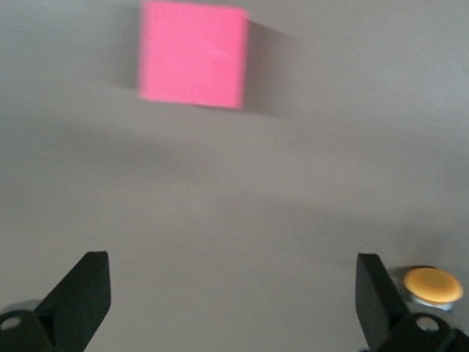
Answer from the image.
### Suppose the orange cap at 433,286 is centered in the frame; which way should the camera turn to center the cube at 194,54 instead, left or right?
Left

### Would the test x > width / 2 evaluate to true for the orange cap at 433,286?
Yes

### With y measured downward from the top of the image, whose center has the lower y number, the cube at 194,54 or the orange cap at 433,286?
The cube

